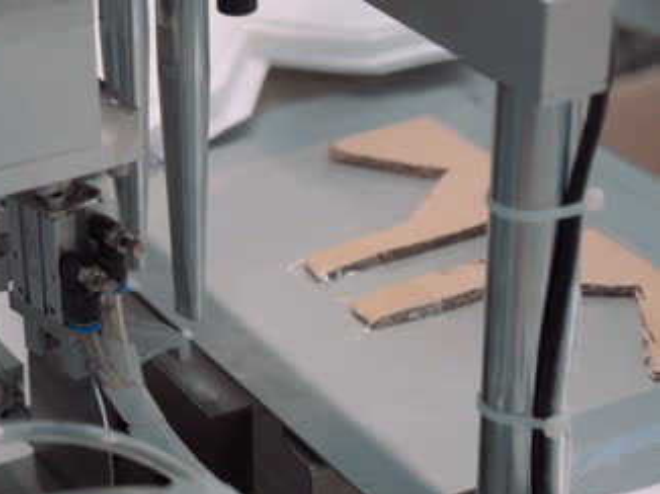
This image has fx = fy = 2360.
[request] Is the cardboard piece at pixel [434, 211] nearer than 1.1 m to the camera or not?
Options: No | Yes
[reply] No
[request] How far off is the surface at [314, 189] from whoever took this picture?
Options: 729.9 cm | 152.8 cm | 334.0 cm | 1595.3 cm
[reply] 152.8 cm
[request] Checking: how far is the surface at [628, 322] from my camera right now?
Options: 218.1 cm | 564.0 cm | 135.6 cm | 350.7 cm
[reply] 135.6 cm
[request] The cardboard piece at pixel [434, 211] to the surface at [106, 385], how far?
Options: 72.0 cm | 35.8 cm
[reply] 35.8 cm
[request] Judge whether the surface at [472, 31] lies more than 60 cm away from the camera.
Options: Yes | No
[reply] Yes
